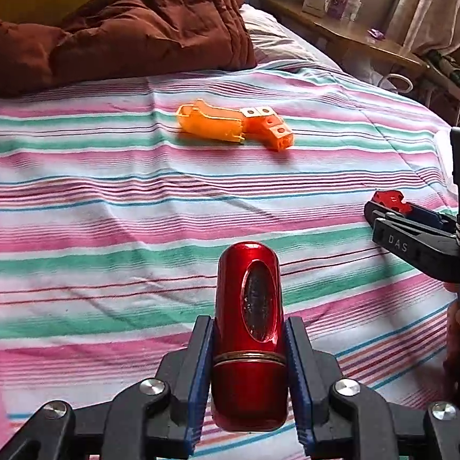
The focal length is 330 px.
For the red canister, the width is 24 mm.
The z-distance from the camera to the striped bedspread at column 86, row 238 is 205 mm.
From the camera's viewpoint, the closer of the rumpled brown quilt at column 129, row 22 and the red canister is the red canister.
